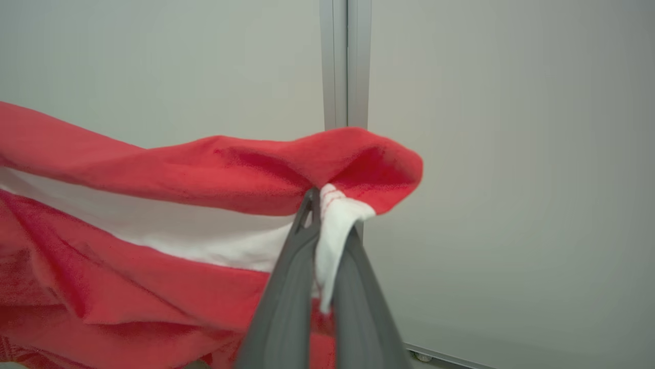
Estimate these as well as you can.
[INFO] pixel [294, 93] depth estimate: 414mm
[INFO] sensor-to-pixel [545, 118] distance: 331mm
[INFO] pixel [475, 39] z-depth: 320mm
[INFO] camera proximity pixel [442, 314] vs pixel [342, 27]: pixel [342, 27]
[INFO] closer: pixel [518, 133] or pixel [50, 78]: pixel [518, 133]
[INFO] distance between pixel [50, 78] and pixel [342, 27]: 688mm
